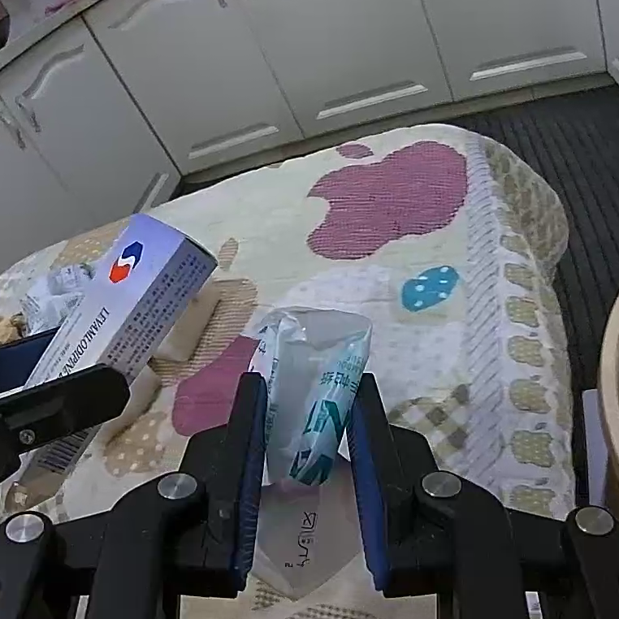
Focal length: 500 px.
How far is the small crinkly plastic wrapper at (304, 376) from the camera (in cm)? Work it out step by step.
Real span: about 4.4 cm
Edge pixels: (278, 481), (322, 309)
Span in pixels = sqrt((322 - 278)^2 + (481 - 309)^2) = 178 px
Distance = focal length * real span / span in pixels = 500 * 4.4 / 178 = 12.4 cm
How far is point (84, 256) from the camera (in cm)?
49.8
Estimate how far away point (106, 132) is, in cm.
134.8
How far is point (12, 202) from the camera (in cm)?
100.8
